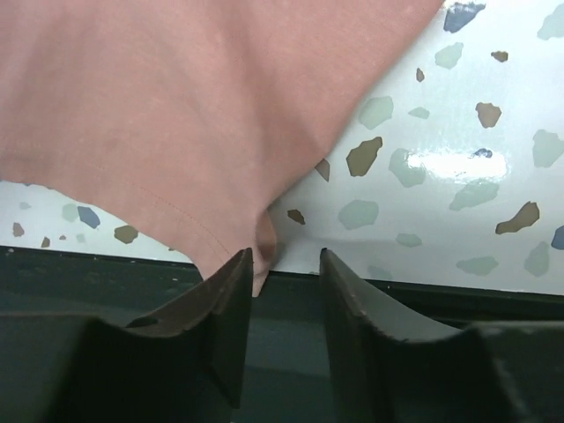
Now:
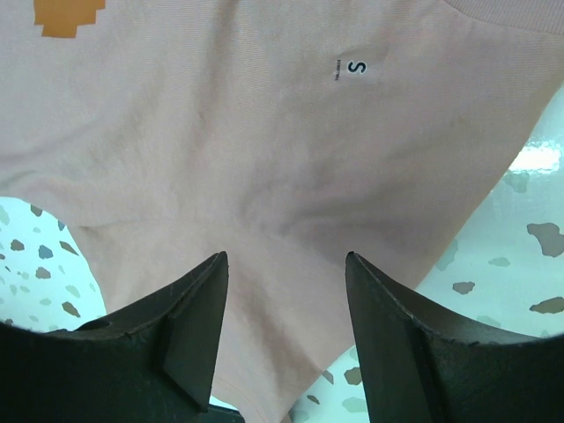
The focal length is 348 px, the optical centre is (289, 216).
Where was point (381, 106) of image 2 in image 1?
out of view
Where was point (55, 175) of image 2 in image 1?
out of view
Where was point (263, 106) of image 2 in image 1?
out of view
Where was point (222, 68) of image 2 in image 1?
out of view
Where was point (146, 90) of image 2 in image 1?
out of view
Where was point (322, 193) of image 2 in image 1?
out of view
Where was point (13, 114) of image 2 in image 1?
out of view
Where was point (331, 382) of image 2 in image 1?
[327, 178]
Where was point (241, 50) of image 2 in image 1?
out of view
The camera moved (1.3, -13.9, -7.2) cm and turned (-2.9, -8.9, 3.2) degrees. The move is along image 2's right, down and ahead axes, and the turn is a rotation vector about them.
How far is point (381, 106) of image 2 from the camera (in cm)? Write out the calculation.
Match in image 1: out of view, so can't triangulate
Depth ≈ 14.7 cm
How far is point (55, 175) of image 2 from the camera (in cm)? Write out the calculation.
Match in image 1: out of view, so can't triangulate
Depth ≈ 22.1 cm
